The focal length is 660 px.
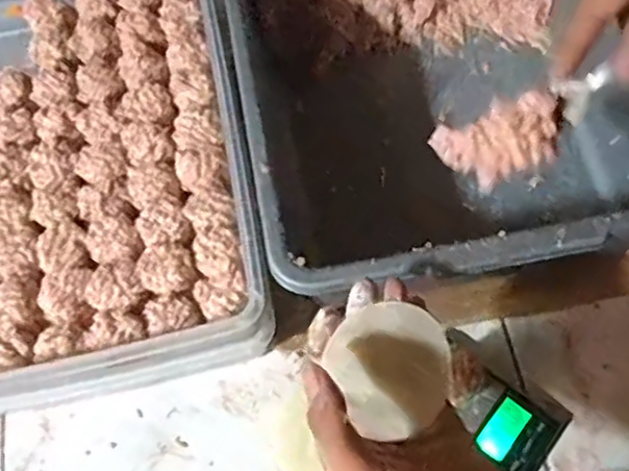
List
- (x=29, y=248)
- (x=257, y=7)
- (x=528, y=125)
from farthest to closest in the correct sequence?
(x=257, y=7) > (x=29, y=248) > (x=528, y=125)

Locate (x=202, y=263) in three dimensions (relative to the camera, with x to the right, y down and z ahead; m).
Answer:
(-0.077, 0.019, 0.458)

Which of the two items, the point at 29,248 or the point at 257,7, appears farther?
the point at 257,7

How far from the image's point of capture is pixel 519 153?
14.02 inches

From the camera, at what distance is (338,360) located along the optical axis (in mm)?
376

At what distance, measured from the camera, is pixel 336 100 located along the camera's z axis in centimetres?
61.0

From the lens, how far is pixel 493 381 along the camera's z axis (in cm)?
49.4

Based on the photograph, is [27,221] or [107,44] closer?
[27,221]

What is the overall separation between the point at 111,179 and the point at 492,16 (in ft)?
1.255

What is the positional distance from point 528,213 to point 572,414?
164 mm

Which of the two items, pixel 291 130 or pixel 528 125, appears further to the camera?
pixel 291 130

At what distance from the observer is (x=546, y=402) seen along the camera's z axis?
507mm

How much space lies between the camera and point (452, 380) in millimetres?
466

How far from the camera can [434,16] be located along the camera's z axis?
62.0 cm

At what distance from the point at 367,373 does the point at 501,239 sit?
120 mm

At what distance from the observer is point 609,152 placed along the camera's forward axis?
544 millimetres

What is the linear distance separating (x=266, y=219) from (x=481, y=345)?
21.4 centimetres

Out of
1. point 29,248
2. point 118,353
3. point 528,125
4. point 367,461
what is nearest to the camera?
point 367,461

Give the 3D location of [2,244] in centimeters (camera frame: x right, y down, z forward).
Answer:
(-22.1, 0.6, 46.8)

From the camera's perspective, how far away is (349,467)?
31.7cm

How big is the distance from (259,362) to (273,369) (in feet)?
0.042

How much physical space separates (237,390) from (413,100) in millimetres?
304

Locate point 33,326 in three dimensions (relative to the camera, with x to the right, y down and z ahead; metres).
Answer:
(-0.194, 0.063, 0.456)
